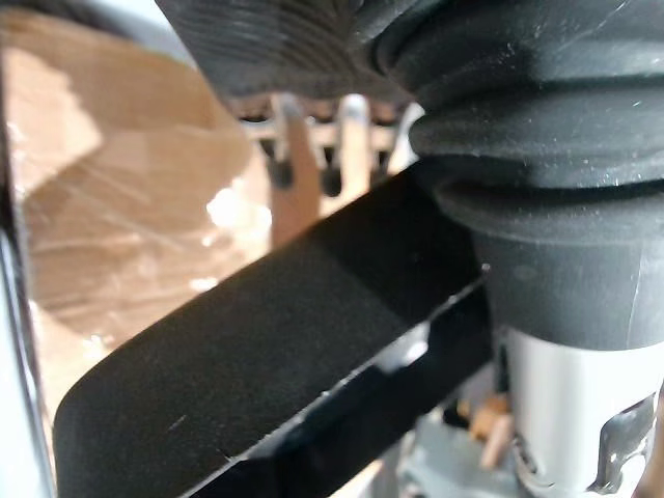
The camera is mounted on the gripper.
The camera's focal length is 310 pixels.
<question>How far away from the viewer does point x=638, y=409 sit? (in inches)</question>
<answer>about 2.8 inches</answer>
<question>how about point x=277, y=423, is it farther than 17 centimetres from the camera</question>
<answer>no</answer>
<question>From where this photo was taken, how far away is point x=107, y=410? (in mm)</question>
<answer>about 86 millimetres</answer>
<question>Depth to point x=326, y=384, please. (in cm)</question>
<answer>about 8.1 centimetres</answer>
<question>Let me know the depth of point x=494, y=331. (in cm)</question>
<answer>about 8.2 centimetres</answer>
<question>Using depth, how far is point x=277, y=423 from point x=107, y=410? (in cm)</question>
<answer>about 4.9 centimetres</answer>
